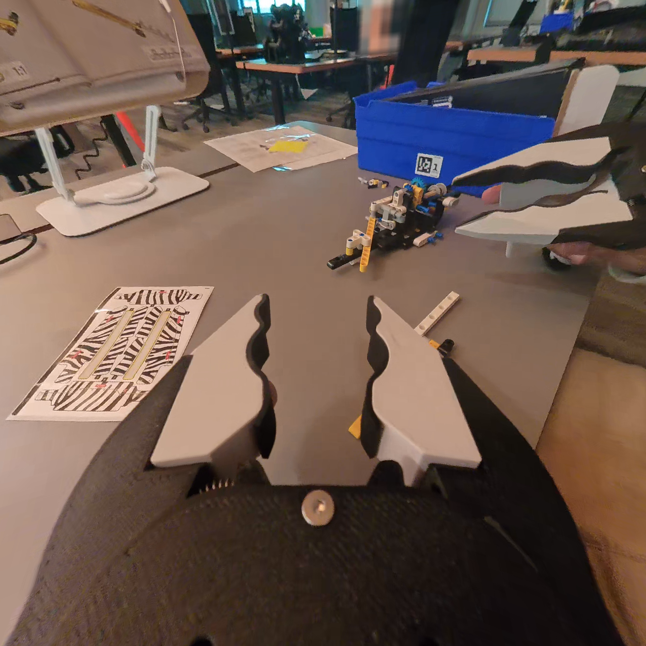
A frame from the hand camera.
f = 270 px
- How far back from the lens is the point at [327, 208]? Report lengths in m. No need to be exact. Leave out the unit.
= 0.40
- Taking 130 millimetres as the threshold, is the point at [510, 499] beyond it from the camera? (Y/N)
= N
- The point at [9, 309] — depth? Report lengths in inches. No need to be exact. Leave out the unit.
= 11
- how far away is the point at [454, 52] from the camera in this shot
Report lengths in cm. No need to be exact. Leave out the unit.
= 329
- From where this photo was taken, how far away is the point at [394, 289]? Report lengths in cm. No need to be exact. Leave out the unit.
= 27
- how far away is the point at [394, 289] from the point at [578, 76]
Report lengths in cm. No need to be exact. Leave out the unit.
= 34
